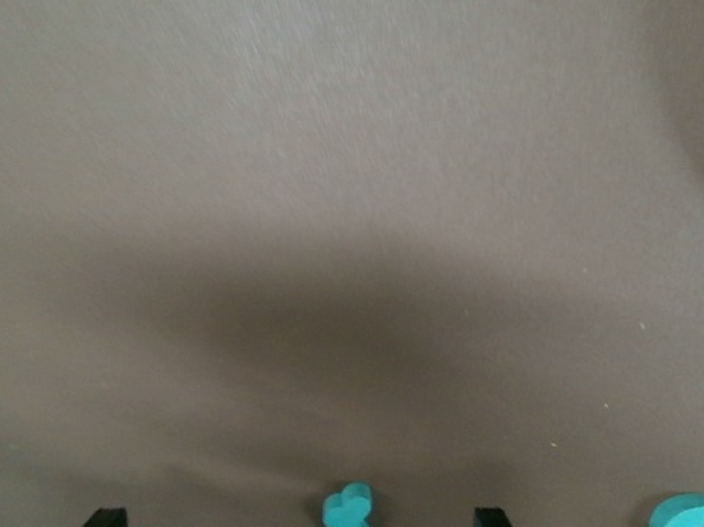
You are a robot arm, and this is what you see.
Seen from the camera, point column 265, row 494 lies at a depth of 0.19 m.
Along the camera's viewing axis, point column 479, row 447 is 0.19 m out.
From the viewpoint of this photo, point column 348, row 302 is 0.18 m away.
